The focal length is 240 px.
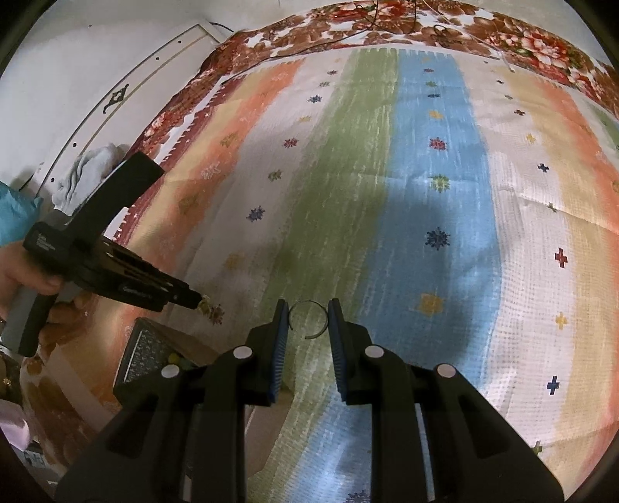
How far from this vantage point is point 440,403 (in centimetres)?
5.1

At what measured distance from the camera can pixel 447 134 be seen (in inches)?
8.86

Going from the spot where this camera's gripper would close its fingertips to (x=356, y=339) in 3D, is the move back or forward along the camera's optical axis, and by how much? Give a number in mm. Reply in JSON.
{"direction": "back", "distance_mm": 40}

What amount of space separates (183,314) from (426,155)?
1.057 feet

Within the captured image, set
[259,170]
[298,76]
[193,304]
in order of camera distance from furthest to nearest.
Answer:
[298,76]
[259,170]
[193,304]

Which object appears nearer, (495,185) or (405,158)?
(495,185)

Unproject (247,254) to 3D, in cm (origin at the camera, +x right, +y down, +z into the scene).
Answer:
(-6.5, 0.4, 24.2)

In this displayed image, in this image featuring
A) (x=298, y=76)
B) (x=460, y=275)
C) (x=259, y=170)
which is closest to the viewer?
(x=460, y=275)

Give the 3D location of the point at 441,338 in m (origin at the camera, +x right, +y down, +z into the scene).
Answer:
(0.098, 0.065, 0.148)

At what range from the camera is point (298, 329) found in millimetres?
192

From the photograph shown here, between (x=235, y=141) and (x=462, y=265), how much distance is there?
366 mm

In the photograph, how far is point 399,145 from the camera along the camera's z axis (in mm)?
241

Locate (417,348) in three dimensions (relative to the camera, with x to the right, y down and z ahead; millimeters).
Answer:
(80, 73, 152)

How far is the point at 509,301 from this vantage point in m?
0.14

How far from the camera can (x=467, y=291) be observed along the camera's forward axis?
0.15 m

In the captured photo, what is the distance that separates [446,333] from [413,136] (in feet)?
0.72

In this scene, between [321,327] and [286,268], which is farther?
[286,268]

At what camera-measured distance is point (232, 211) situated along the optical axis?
10.91 inches

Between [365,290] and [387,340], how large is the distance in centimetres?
4.5

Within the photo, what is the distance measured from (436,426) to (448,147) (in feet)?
0.88

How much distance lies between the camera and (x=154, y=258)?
289 mm

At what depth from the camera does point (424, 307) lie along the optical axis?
164mm

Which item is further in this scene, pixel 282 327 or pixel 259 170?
pixel 259 170

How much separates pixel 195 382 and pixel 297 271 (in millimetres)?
155

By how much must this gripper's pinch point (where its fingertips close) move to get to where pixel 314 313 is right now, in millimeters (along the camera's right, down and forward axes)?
(3, 16, 64)

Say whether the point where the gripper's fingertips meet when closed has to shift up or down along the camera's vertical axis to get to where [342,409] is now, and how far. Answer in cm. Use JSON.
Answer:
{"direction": "down", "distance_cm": 8.4}

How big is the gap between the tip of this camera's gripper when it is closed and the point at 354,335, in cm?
4.1
